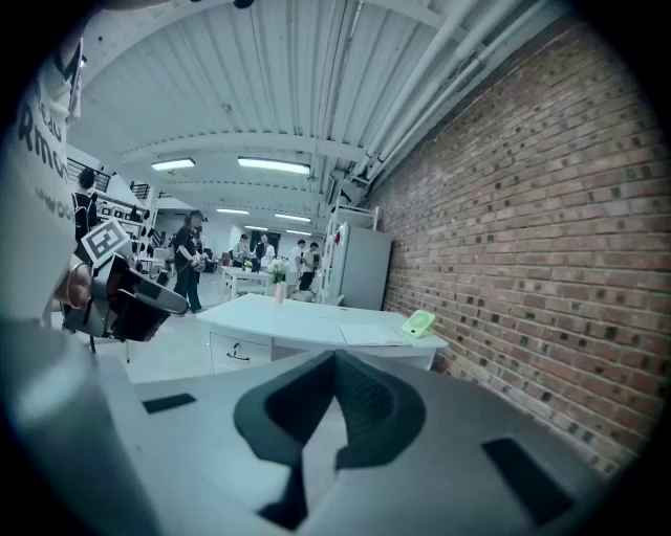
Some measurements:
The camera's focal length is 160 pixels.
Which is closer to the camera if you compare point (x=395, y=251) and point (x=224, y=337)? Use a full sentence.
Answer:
Of point (x=395, y=251) and point (x=224, y=337), the one in front from the camera's view is point (x=224, y=337).
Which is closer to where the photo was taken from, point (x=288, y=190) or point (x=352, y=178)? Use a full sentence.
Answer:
Out of point (x=288, y=190) and point (x=352, y=178), closest to the camera is point (x=352, y=178).
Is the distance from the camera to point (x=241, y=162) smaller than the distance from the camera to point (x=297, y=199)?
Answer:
yes
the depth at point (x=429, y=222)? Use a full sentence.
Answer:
Point (x=429, y=222) appears at a camera distance of 1.21 metres.
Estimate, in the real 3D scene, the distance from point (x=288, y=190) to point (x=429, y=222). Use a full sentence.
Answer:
Measured point to point, point (x=288, y=190) and point (x=429, y=222) are 3.56 metres apart.
